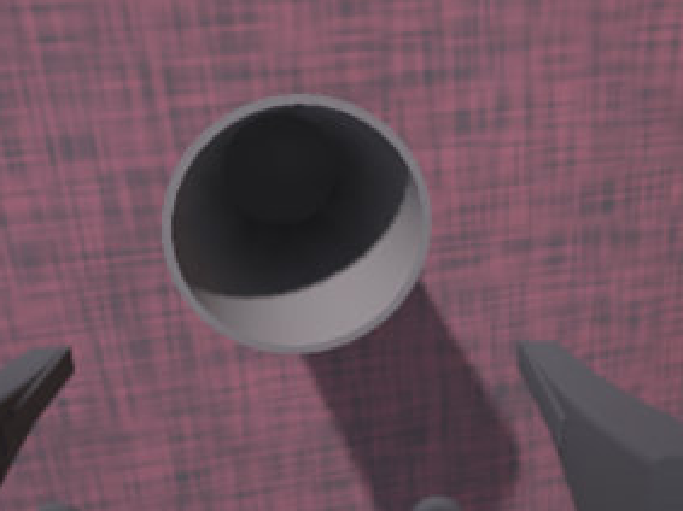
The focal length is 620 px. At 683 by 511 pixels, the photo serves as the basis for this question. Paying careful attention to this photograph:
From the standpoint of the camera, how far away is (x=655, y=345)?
14.62 inches

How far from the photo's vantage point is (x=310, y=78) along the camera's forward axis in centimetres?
29.0

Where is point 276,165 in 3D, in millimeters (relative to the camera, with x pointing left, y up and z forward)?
(31, 44, 297)

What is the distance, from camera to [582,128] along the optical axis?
320mm

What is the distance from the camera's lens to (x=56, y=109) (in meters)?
0.278

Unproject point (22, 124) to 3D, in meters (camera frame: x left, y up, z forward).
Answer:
(0.143, 0.059, 0.277)

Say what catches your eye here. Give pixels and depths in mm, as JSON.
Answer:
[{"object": "cup", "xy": [295, 222], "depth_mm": 306}]

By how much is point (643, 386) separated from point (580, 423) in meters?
0.342

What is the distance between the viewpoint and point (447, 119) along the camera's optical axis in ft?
1.007

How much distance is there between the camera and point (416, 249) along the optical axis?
0.209 meters

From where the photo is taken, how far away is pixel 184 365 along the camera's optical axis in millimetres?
327

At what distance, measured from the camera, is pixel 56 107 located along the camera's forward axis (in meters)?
0.277
